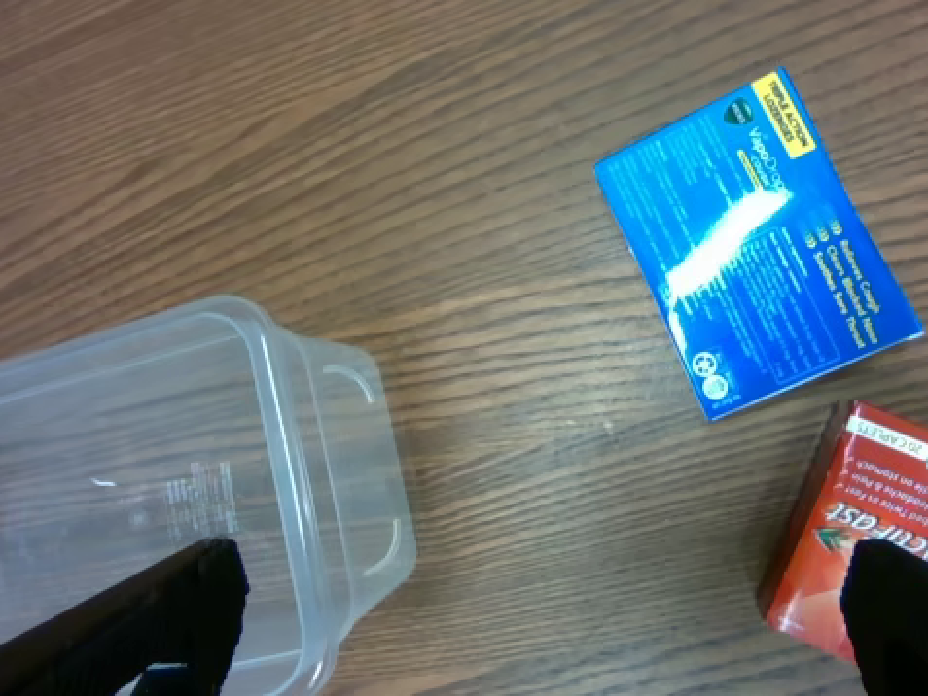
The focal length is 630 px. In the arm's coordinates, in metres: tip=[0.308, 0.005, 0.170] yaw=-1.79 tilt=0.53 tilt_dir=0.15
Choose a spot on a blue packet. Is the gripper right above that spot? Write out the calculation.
Blue packet: pixel (781, 298)
Going straight down, the gripper lands at: (624, 451)
Gap right in the picture ≈ 0.060 m
Gap up in the picture ≈ 0.061 m
Picture right, in the arm's axes = (cos(yaw), sin(yaw)) = (cos(-1.79), sin(-1.79)) = (-0.217, -0.976)
Picture up, in the arm's axes = (-sin(yaw), cos(yaw)) = (0.976, -0.217)
Move = gap right × picture right + gap up × picture up = 0.060 × (-0.217, -0.976) + 0.061 × (0.976, -0.217) = (0.047, -0.072) m
Goal = tip + move = (0.308, 0.005) + (0.047, -0.072) = (0.355, -0.067) m
Distance to move = √(0.047² + (-0.072)²) = 0.086 m
Lined up (within 0.02 m)? 0.086 ≥ 0.02, so no
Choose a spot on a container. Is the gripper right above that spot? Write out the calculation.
Container: pixel (183, 430)
Going straight down, the gripper lands at: (624, 451)
Gap right in the picture ≈ -0.224 m
Gap up in the picture ≈ 0.004 m
Picture right, in the arm's axes = (cos(yaw), sin(yaw)) = (cos(-1.79), sin(-1.79)) = (-0.217, -0.976)
Picture up, in the arm's axes = (-sin(yaw), cos(yaw)) = (0.976, -0.217)
Move = gap right × picture right + gap up × picture up = -0.224 × (-0.217, -0.976) + 0.004 × (0.976, -0.217) = (0.053, 0.218) m
Goal = tip + move = (0.308, 0.005) + (0.053, 0.218) = (0.361, 0.223) m
Distance to move = √(0.053² + 0.218²) = 0.224 m
Lined up (within 0.02 m)? 0.224 ≥ 0.02, so no
